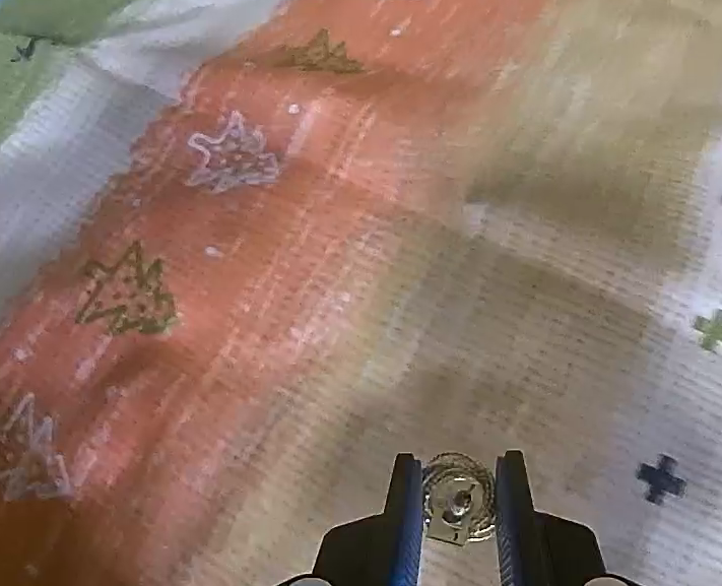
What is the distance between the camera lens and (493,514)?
4.63 inches

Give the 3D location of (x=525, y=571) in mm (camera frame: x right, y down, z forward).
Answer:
(23, 40, 81)

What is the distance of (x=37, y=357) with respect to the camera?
202mm

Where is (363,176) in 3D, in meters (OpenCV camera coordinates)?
(0.000, -0.043, 0.231)

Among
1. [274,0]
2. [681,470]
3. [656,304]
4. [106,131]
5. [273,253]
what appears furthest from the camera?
[274,0]

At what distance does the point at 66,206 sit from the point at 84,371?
0.072m

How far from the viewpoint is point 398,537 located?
9.0 centimetres

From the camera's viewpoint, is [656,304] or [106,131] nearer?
[656,304]

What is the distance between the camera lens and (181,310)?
212mm

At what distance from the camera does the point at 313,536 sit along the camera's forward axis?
0.580ft

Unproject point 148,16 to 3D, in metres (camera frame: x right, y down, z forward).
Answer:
(-0.112, -0.138, 0.282)

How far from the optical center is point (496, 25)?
0.265 m

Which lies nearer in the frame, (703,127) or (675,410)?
(675,410)

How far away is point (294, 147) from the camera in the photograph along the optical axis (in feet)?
0.785

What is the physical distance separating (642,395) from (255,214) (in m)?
0.149

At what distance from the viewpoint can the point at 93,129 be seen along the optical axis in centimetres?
24.9

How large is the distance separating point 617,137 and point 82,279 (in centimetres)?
21.4

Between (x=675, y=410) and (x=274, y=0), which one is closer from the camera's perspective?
(x=675, y=410)

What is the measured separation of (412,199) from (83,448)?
14.4 cm

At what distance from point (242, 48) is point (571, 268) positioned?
6.88 inches

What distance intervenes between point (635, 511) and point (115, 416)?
0.169 meters

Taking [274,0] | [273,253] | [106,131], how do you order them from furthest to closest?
[274,0] → [106,131] → [273,253]

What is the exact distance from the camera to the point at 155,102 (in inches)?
9.97
